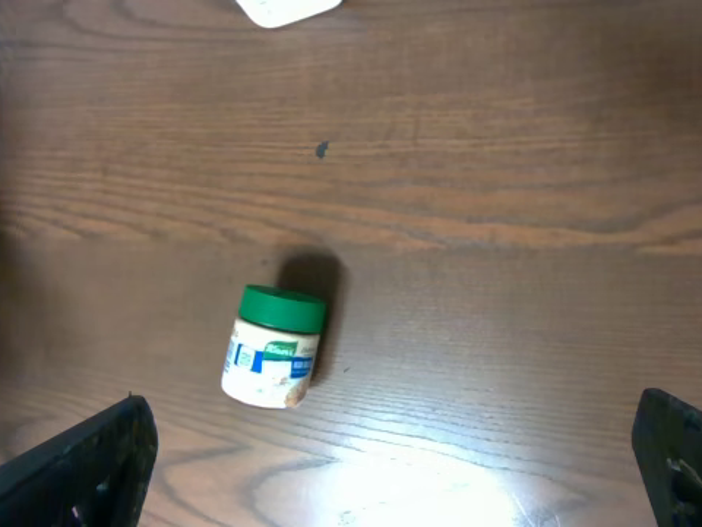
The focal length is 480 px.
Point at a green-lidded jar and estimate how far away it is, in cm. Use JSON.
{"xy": [281, 315], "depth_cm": 35.0}
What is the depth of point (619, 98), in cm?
35.3
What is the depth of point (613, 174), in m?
0.350
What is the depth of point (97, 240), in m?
0.481
